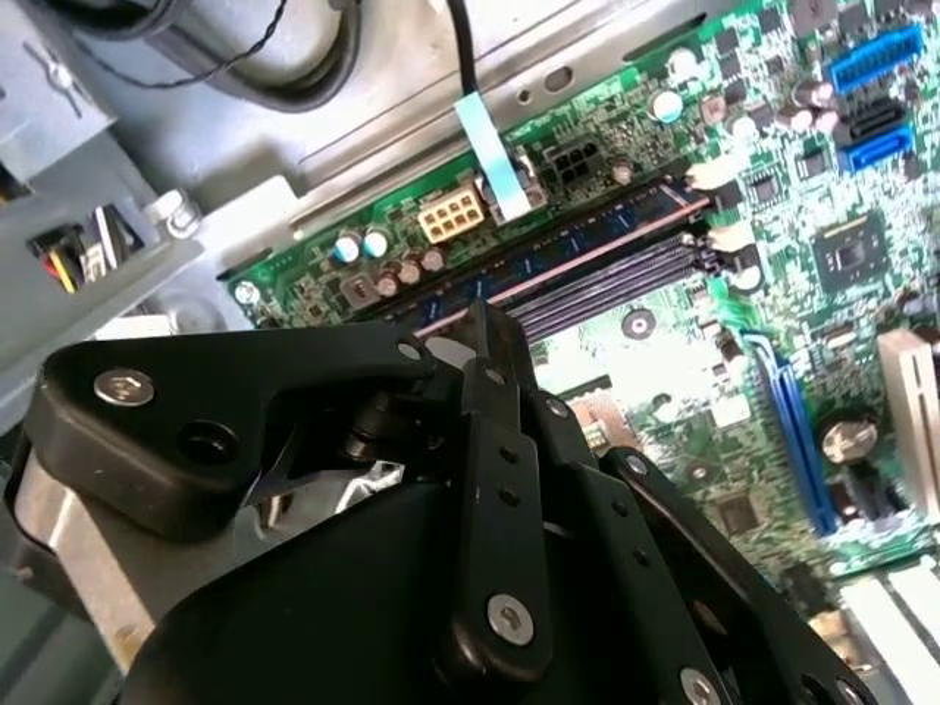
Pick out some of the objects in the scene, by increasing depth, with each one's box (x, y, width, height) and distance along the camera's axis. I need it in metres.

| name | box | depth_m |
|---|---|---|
| green motherboard | [226, 0, 714, 580] | 0.162 |
| light blue tape | [455, 93, 77, 127] | 0.162 |
| black cable | [448, 0, 31, 95] | 0.164 |
| black cable | [38, 0, 323, 113] | 0.180 |

